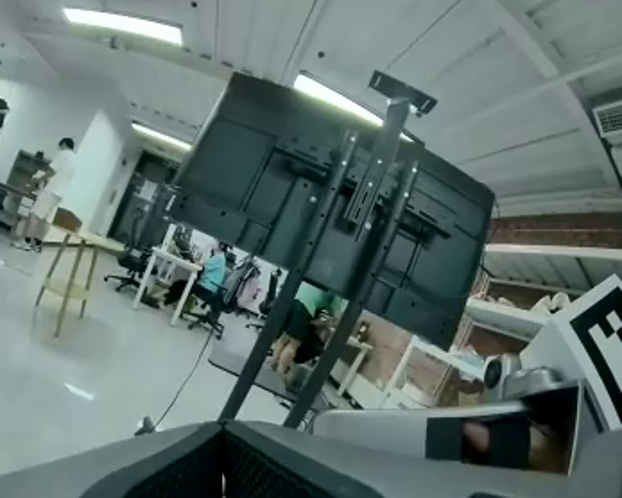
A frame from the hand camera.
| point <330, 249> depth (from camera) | 93 cm |
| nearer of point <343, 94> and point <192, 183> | point <192, 183> |
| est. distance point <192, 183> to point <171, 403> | 130 cm |
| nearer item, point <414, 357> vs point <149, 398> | point <149, 398> |
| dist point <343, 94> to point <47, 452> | 285 cm |
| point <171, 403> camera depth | 129 cm |
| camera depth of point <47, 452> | 49 cm |
